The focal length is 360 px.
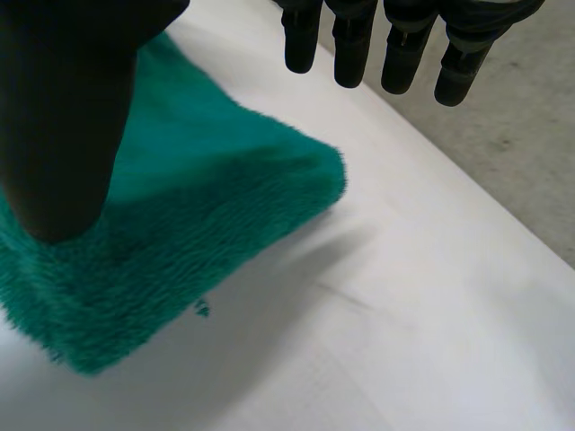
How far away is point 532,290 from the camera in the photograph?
1.254ft

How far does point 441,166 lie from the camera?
555mm

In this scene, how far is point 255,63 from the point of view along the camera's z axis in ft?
1.378

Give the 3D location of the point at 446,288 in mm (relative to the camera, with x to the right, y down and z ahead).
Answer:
(130, 61, 282)

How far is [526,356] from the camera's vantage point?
275 millimetres

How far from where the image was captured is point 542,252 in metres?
0.521

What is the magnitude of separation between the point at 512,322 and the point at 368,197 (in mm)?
163

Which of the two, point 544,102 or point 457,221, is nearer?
point 457,221

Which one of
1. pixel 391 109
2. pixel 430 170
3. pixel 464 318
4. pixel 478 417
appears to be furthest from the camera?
pixel 391 109

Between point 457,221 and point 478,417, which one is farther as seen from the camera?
point 457,221

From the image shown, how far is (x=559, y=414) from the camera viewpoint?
24.2cm

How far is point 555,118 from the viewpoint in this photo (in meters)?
0.529

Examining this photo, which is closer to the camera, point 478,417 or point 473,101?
point 478,417

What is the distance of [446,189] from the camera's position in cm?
47.5

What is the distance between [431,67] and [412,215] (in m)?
0.394

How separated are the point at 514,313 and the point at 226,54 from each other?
1.267 ft

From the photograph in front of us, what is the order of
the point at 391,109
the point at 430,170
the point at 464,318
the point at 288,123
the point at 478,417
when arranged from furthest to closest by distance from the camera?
the point at 391,109, the point at 430,170, the point at 288,123, the point at 464,318, the point at 478,417

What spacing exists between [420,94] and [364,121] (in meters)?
0.219

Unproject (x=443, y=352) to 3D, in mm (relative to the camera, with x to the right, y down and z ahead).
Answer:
(102, 89, 224)

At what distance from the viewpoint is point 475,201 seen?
1.694 ft

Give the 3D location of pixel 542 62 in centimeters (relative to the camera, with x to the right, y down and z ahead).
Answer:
(38.6, -22.5, 52.5)

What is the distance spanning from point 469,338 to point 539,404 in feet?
0.193

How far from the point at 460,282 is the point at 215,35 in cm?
37.1
